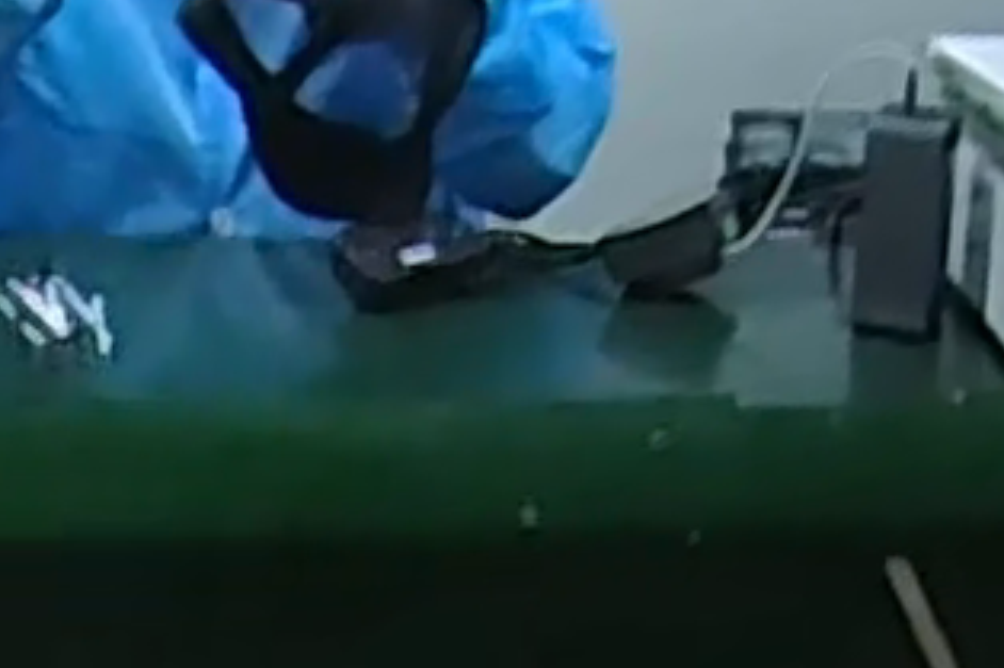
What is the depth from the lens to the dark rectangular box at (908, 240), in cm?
126.4
